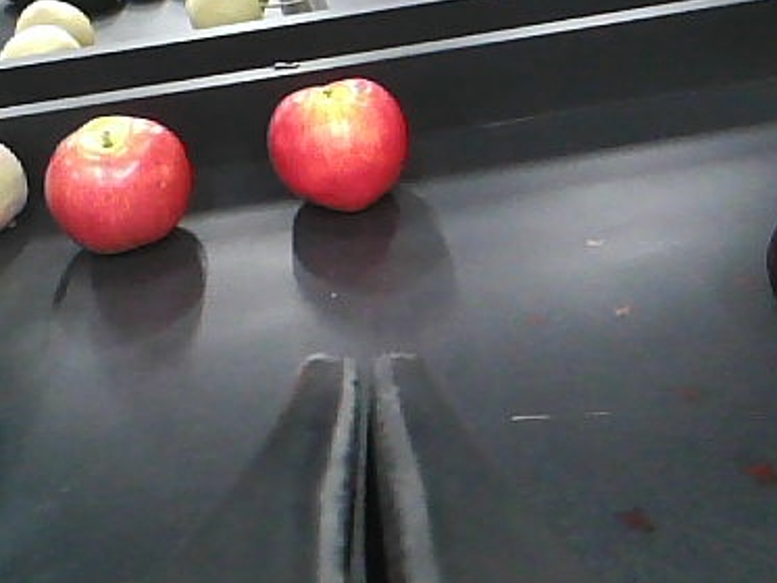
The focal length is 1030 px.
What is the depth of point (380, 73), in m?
0.819
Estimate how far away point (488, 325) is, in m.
0.596
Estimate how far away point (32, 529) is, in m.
0.497
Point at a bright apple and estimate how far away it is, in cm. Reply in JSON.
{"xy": [119, 178], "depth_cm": 69.2}
